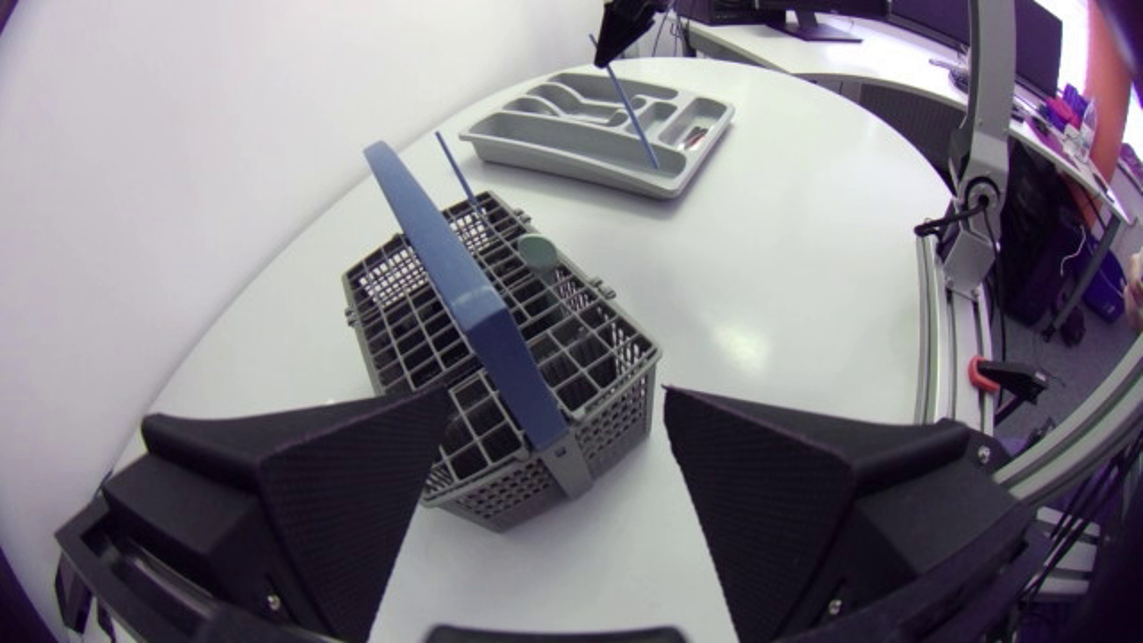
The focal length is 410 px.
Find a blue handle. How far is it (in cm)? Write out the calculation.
Pixel: (477, 309)
Opposite edges: (445, 305), (487, 279)
Apparent span = sqrt((487 - 445)^2 + (305 - 279)^2) = 49 px
Real span ≈ 1.6 cm
Depth = focal length * real span / apparent span = 410 * 1.6 / 49 = 13.4 cm
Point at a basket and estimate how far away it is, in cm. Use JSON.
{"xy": [506, 472], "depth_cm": 19.1}
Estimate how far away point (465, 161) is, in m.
0.64
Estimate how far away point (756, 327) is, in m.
0.33
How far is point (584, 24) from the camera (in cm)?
107.9
